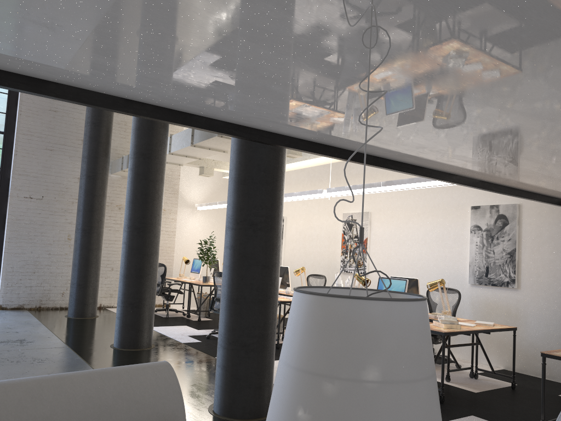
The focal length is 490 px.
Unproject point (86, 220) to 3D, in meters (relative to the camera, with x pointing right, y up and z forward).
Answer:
(-3.73, -0.05, 9.35)

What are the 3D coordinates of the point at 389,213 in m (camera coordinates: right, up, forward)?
(1.98, 0.08, 8.86)

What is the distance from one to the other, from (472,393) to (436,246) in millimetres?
2975

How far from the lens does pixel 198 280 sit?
10407mm

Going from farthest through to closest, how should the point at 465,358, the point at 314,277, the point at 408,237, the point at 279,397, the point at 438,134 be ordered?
1. the point at 314,277
2. the point at 408,237
3. the point at 465,358
4. the point at 438,134
5. the point at 279,397

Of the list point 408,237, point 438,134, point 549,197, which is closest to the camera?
point 438,134

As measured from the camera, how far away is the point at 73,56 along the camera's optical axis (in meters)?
2.28

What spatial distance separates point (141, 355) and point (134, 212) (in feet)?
6.36

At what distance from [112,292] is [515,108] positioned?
9997 mm

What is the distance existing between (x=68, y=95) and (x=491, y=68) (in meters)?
2.17

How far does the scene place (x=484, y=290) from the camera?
7178 millimetres

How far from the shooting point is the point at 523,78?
7.27 feet

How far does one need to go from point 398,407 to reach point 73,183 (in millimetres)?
10712

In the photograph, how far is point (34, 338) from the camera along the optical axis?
7069 mm

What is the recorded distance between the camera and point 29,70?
2.50 meters

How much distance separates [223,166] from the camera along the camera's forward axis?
1003 centimetres

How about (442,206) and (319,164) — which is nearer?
(442,206)

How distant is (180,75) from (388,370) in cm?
190

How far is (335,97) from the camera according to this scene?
2.63 meters

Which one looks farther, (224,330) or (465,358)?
(465,358)

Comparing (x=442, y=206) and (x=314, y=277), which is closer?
(x=442, y=206)

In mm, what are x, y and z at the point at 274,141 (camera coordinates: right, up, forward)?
(-45, 545, 3469)

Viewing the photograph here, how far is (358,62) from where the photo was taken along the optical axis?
2.15 metres
